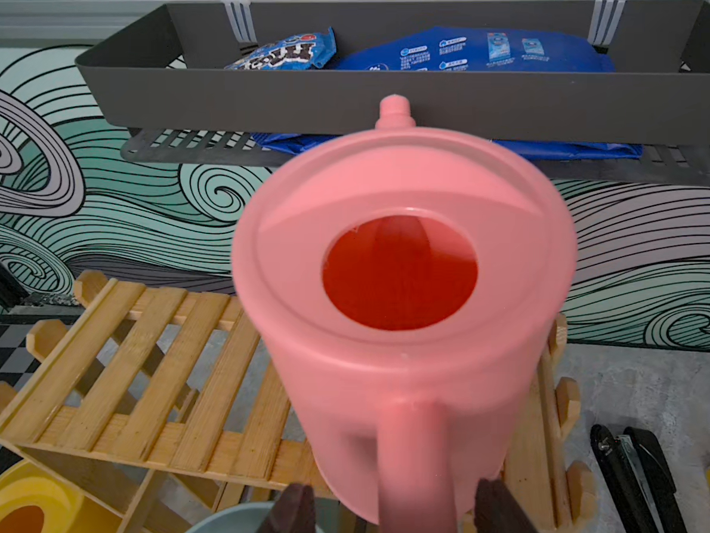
**How far do I shift left or right to line up with the yellow container near (32,516)? Give it in inches. Answer in JSON. Use signs: + is right.**
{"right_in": -11.9}

**What's the camera's distance to the yellow container near (32,516)? Give it in inches. Answer in JSON.**
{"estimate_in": 13.3}

**What is the vertical displacement of the yellow container near (32,516) from the gripper axis in the gripper's frame? Give it in inches. Answer in JSON. Positive means down.**
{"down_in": 9.3}

